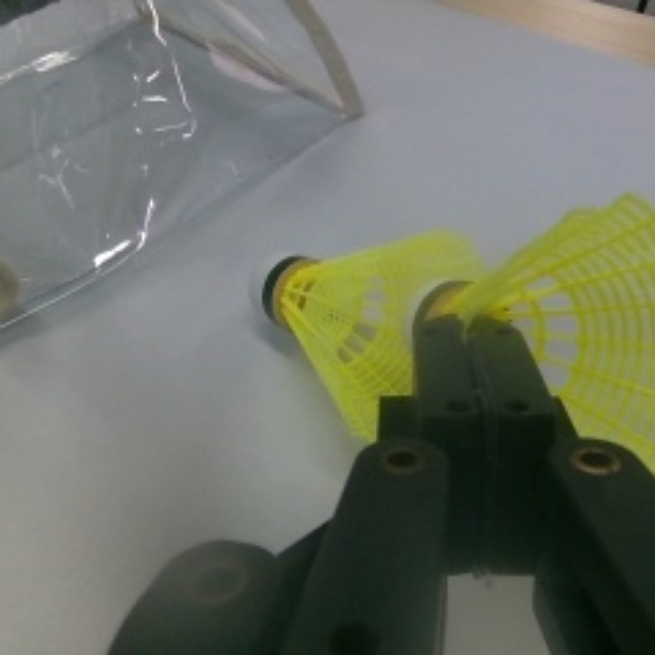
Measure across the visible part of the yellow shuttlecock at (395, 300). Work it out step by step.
Actual size: about 6.0 cm
Edges: (311, 361), (471, 247)
Size in pixels = sqrt((471 - 311)^2 + (361 - 247)^2) = 196 px
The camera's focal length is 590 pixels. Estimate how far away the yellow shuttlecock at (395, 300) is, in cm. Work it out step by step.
Depth = focal length * actual size / size in pixels = 590 * 6.0 / 196 = 18.1 cm
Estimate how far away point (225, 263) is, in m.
0.240
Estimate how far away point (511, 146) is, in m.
0.276
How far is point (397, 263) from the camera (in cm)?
17.8
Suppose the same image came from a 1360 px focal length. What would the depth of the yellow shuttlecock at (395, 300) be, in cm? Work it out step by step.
Depth = focal length * actual size / size in pixels = 1360 * 6.0 / 196 = 41.6 cm
